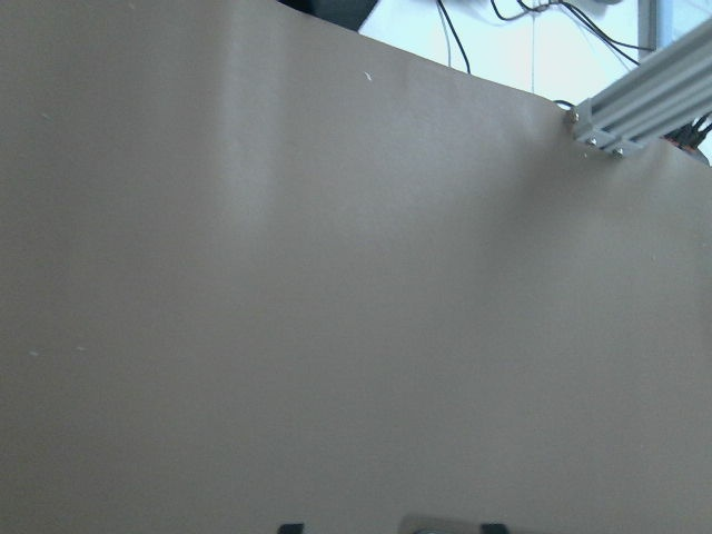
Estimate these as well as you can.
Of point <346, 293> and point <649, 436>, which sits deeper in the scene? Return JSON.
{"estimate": "point <649, 436>"}
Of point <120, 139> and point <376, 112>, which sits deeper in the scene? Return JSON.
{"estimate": "point <376, 112>"}
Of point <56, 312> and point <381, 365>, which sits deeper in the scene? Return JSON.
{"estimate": "point <381, 365>"}
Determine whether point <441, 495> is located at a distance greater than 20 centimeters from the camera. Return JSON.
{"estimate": true}
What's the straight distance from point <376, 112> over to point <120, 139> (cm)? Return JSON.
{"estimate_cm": 18.6}
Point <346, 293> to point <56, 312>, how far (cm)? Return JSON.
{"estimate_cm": 18.0}
